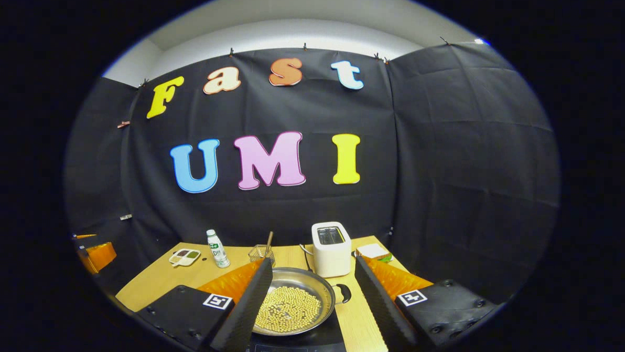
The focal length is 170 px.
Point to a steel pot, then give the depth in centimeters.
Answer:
(310,289), 38.3 centimeters

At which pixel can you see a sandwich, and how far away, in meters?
(373, 251), 0.581 meters

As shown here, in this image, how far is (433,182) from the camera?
32.49 inches

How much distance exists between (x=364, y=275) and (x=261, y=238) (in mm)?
953

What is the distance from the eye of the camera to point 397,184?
1087 mm

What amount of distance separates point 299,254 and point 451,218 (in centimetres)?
87.3

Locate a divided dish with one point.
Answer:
[184,257]

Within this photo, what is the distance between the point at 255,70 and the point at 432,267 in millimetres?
1829

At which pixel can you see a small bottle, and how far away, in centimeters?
[217,248], 56.4 centimeters

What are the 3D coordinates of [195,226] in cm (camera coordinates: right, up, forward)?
(-71.3, -33.8, 80.8)

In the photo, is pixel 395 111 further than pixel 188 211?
Yes

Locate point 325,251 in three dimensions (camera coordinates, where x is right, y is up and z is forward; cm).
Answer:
(4.4, -27.3, 49.2)

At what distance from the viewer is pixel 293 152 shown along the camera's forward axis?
92.8 cm

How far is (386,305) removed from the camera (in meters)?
0.057

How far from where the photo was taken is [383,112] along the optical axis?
40.68 inches

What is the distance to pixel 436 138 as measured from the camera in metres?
0.796

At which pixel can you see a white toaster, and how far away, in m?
[331, 248], 0.494 m

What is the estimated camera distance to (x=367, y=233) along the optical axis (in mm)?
1049

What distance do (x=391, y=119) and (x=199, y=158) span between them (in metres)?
1.278

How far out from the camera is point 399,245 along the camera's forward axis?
999 millimetres

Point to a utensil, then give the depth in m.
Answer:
(270, 239), 0.650 m

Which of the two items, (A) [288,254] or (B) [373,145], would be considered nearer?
(A) [288,254]
